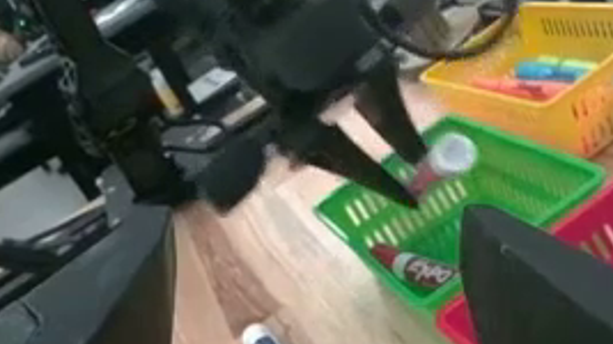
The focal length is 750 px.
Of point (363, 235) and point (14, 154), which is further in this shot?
point (14, 154)

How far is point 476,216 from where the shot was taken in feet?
0.341

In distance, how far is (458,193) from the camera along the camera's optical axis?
49.6 cm

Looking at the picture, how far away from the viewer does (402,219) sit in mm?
491

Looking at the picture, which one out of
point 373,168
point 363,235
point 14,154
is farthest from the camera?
point 14,154

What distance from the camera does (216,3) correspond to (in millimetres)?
400

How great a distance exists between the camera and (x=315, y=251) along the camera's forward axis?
0.549 metres

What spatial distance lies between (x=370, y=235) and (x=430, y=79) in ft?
0.492

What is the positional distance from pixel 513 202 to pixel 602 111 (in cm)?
7.9

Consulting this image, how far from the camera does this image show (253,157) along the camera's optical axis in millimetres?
420

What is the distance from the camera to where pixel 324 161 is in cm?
43.6

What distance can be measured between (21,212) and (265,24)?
3.117 ft

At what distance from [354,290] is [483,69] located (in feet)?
0.707

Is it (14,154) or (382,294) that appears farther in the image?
(14,154)

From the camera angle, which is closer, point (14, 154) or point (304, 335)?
point (304, 335)

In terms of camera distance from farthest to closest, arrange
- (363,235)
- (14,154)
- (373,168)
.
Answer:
(14,154)
(363,235)
(373,168)

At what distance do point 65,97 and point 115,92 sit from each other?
5.1 centimetres

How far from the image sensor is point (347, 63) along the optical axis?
40.8 centimetres

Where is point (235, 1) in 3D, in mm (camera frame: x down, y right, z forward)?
(-93, -39, 397)

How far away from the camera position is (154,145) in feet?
2.494

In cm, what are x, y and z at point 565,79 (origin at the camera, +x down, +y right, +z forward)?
(-6.6, 18.1, 53.3)

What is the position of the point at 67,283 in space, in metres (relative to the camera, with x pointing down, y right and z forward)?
(0.012, -0.026, 0.079)

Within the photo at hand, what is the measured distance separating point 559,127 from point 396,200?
0.354ft
